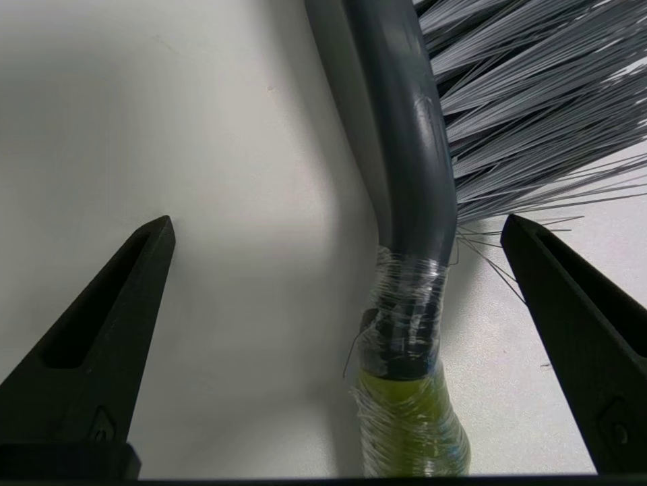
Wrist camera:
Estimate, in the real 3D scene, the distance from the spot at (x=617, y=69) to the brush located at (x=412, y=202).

Approx. 2.3 inches.

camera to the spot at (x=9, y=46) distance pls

Approx. 5.1 inches.

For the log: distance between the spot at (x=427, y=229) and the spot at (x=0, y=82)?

Approx. 5.3 inches.

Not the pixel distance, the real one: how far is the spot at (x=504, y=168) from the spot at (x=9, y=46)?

Approx. 5.8 inches.

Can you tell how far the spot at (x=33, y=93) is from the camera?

Approx. 5.1 inches.

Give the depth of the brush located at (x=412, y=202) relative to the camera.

Approx. 4.2 inches.

